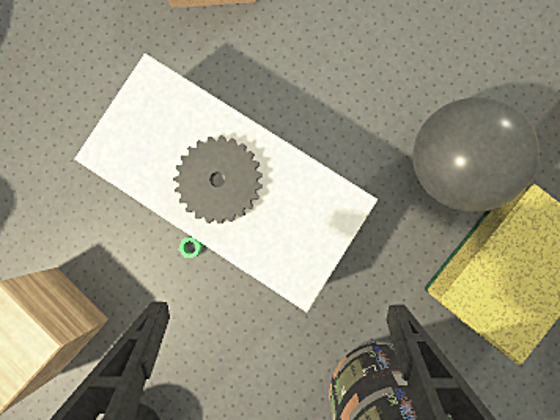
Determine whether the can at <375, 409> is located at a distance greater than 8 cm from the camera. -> yes
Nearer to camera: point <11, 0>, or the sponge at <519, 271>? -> the sponge at <519, 271>
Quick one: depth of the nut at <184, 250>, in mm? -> approx. 260 mm
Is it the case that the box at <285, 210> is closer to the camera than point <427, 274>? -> yes
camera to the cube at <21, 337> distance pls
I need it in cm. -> approx. 22.0 cm
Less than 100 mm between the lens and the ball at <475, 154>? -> no
